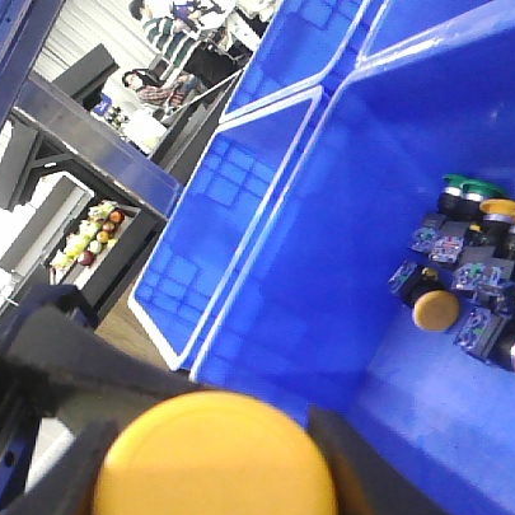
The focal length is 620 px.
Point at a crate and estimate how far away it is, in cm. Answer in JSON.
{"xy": [246, 164], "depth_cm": 98.4}
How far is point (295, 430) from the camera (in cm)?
10.2
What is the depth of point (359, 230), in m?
0.588
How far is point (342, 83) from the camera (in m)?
0.568
